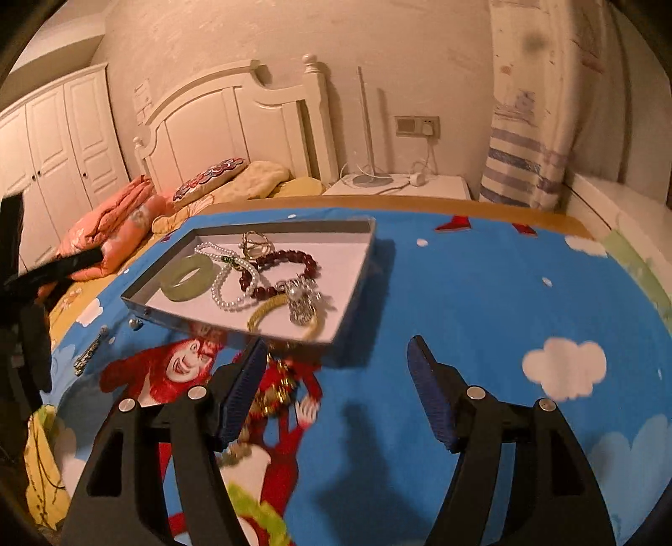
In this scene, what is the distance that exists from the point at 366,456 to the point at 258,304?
0.171 metres

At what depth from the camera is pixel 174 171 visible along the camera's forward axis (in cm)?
136.8

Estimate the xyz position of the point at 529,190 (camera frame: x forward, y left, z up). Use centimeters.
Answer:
(53.0, -51.8, 23.5)

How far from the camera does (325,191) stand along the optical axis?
39.60 inches

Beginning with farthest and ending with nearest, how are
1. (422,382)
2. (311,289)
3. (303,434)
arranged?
(311,289)
(303,434)
(422,382)

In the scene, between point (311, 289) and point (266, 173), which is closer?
point (311, 289)

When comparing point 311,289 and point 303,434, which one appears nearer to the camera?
point 303,434

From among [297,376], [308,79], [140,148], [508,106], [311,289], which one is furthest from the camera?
[140,148]

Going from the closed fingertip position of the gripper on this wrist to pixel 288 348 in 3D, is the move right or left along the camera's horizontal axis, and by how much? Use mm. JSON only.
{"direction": "left", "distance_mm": 36}

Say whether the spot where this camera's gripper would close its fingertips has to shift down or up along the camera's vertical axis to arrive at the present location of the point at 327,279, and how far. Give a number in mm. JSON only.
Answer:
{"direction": "up", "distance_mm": 35}

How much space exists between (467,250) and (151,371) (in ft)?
1.166

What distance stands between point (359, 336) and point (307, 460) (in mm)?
103

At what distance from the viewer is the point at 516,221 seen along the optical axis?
300 mm

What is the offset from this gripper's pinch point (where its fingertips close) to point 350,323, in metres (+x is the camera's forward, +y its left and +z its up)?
(0.056, -0.008, 0.003)

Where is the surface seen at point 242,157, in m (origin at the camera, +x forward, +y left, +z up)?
(1.153, 0.485, 0.613)

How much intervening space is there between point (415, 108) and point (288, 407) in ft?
3.398

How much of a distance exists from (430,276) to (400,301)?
0.045m

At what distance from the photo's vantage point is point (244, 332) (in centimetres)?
18.0

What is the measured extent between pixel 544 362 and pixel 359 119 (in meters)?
1.049

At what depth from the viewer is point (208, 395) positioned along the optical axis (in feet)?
0.227

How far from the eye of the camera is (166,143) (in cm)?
123.8

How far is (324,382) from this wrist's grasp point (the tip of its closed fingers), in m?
0.058

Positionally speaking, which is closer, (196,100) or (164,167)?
(196,100)

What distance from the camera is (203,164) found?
1.255 meters

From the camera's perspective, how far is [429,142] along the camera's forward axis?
34.35 inches

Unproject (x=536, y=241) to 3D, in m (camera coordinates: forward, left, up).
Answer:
(0.257, -0.255, 0.047)

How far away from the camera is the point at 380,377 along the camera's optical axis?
0.551ft
